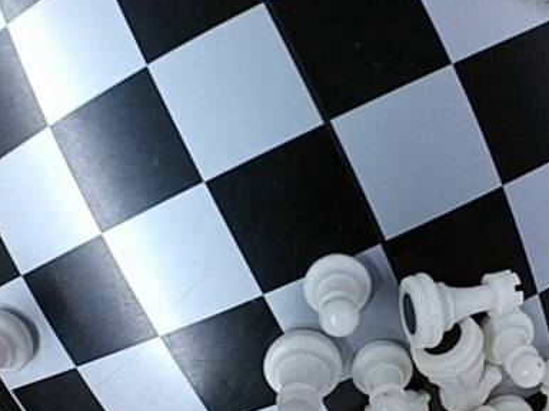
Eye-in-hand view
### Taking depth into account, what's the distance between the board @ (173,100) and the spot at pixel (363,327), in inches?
2.9 inches

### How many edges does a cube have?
Twelve edges

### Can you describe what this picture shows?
It shows a black and white checkered board seen from above, with a cluster of white chess pieces near the bottom right and another white piece at the left edge.

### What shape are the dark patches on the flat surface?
The dark patches are square.

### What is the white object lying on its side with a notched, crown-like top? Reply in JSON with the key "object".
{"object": "rook"}

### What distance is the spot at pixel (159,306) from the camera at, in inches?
4.9 inches

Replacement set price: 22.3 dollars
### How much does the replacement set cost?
The replacement set costs 22.3 dollars.

